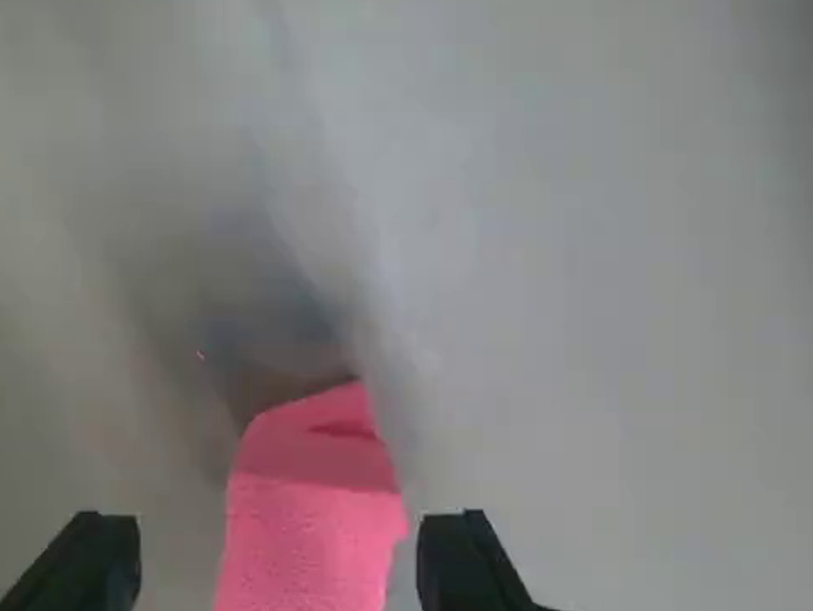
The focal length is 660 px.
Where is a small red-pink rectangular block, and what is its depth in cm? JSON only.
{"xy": [312, 528], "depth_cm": 22.9}
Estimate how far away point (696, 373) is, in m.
0.344
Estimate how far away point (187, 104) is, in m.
0.327
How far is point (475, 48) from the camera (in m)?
0.323
